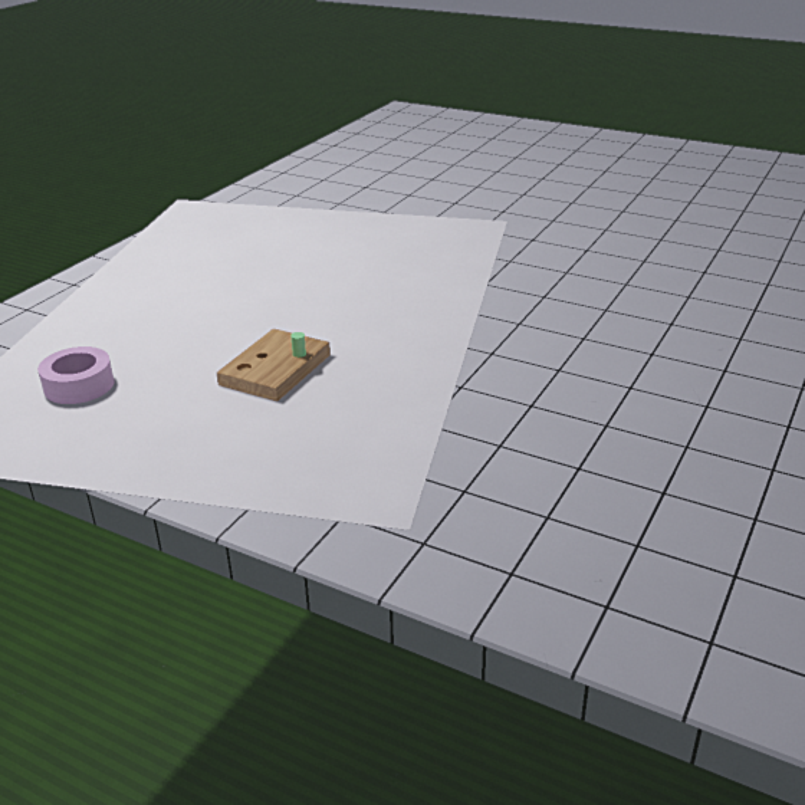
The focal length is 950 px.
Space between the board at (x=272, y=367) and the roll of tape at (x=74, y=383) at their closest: 3.1in
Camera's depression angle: 33 deg
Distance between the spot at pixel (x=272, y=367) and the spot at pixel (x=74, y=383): 5.5in
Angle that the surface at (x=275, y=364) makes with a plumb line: 90 deg
